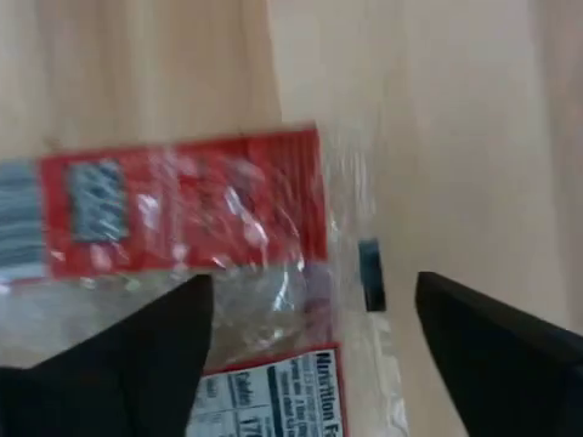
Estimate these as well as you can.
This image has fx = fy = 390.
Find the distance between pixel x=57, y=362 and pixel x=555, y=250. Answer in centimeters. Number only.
14
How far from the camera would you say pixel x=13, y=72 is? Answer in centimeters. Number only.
13
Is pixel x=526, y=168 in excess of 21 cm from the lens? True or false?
false
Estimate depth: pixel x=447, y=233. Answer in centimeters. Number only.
12
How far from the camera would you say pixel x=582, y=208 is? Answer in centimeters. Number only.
13
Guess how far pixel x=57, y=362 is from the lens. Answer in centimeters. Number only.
6
